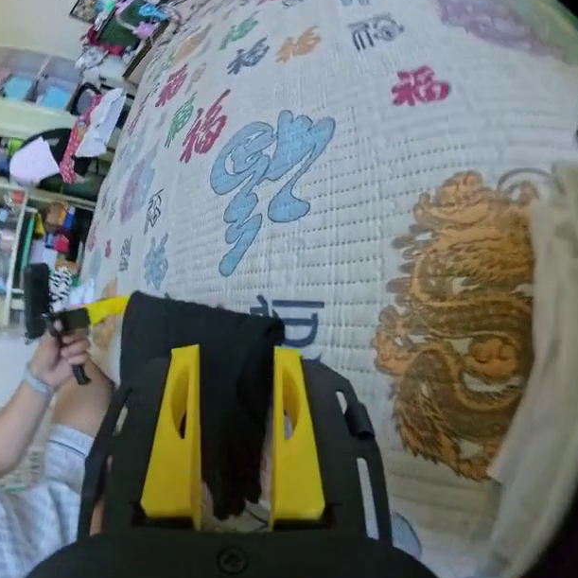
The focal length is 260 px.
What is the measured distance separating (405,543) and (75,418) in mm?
628

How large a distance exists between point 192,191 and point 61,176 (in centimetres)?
144.7

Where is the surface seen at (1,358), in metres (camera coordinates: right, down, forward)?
(-2.464, 0.425, 1.352)

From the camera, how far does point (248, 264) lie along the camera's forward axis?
0.706 feet

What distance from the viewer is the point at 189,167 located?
31.8 centimetres

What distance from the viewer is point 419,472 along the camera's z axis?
0.105 m

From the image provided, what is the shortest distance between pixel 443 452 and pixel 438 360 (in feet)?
0.147

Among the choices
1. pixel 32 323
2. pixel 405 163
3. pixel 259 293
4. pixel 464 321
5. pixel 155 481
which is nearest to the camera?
pixel 155 481

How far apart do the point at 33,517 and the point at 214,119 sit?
1.885 feet

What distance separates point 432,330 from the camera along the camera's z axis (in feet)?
0.407

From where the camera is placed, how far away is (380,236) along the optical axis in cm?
15.4

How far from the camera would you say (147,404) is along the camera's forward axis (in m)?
0.072

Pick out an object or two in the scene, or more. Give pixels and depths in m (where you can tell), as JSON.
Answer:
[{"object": "quilt", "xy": [350, 131], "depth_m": 0.181}, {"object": "black t-shirt", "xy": [227, 406]}]

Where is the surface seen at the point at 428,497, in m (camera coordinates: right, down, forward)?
(0.077, 0.096, 0.098)

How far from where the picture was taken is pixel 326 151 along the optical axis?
190 mm

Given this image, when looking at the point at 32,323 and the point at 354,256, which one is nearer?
the point at 354,256

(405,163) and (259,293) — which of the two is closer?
(405,163)

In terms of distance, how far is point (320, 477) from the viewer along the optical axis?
59 millimetres
